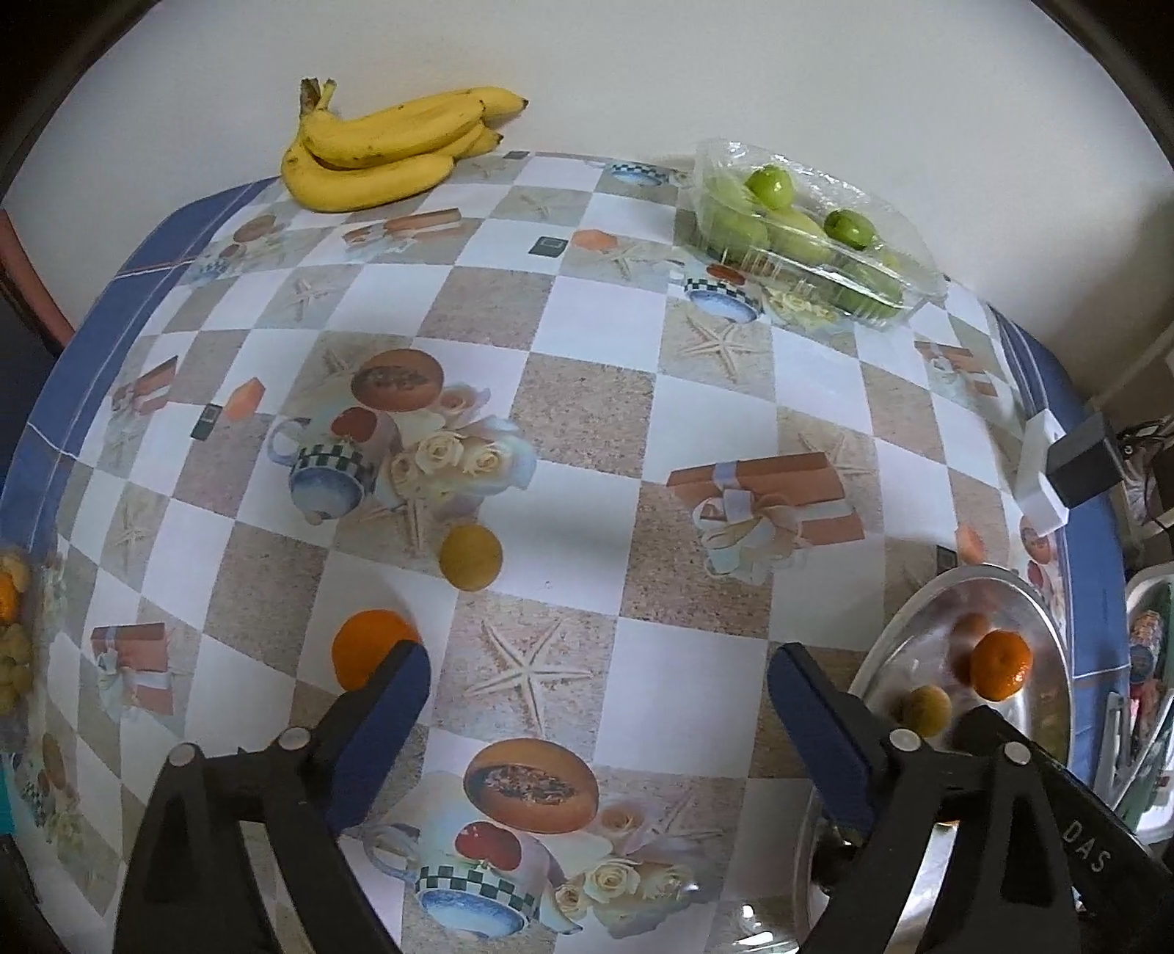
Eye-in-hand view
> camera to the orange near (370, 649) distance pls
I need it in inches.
The depth is 5.6 in.
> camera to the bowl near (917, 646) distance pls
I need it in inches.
The depth is 7.1 in.
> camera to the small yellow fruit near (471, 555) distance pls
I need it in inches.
The depth is 6.5 in.
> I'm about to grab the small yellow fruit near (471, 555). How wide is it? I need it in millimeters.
Best guess: 26 mm.
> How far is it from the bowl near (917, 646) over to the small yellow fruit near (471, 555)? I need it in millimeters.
About 219 mm, straight-line.
